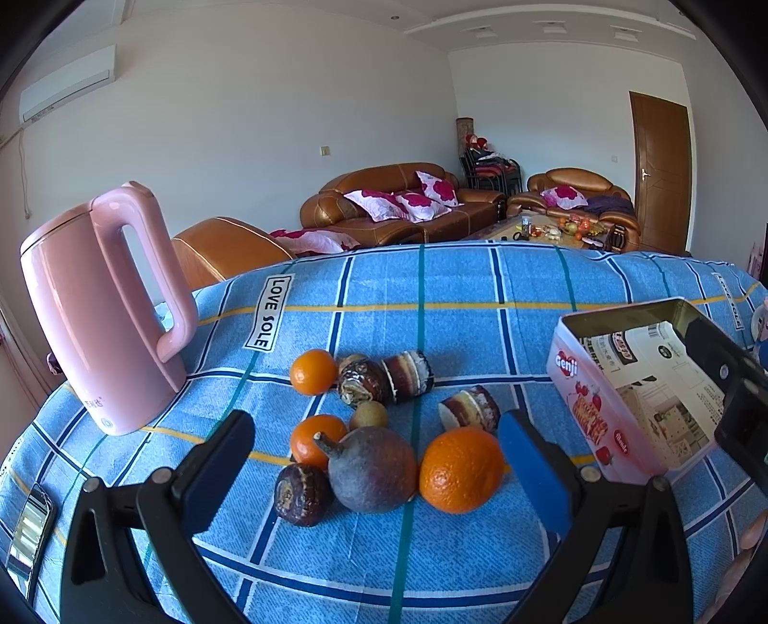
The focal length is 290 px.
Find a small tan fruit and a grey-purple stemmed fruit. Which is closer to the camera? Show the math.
Small tan fruit: at (369, 414), depth ≈ 18.6 cm
Grey-purple stemmed fruit: at (372, 466), depth ≈ 12.8 cm
Comparison: 12.8 < 18.6
Closer to the camera: grey-purple stemmed fruit
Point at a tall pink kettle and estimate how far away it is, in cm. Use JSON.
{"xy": [134, 367], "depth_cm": 20.8}
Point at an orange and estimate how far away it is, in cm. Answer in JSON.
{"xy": [462, 464], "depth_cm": 12.4}
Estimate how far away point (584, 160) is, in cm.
265.4
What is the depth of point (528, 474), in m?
0.08
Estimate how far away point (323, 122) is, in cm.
219.9
